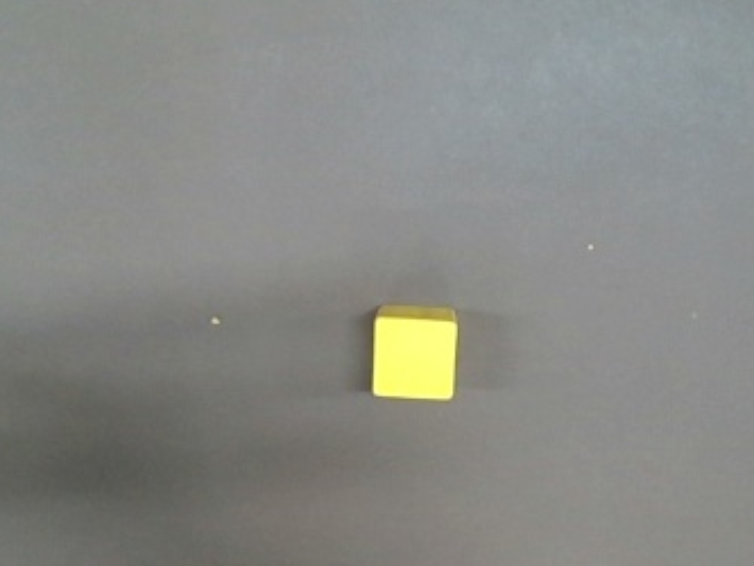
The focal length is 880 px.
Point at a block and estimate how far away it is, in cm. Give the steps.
Location: (417, 338)
Edges: (413, 397), (416, 306)
Size in the image = √((416 - 413)² + (397 - 306)²) = 91 px
Actual size ≈ 5.6 cm
Distance = focal length × actual size / size in the image = 880 × 5.6 / 91 = 54.2 cm
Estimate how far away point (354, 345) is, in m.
0.58
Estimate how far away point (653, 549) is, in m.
0.62
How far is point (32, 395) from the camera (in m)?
0.60
